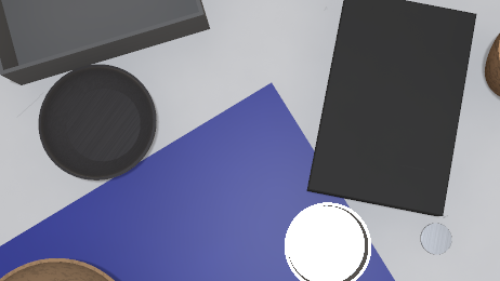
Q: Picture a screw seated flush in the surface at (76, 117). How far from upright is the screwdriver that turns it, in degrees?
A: 0°.
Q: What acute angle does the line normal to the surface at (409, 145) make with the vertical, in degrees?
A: 0°.
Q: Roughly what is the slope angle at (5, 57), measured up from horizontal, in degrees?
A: 90°.
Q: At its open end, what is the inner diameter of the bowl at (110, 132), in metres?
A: 0.077 m.
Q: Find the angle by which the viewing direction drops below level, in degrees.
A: 83°.
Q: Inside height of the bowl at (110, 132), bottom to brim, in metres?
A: 0.017 m.
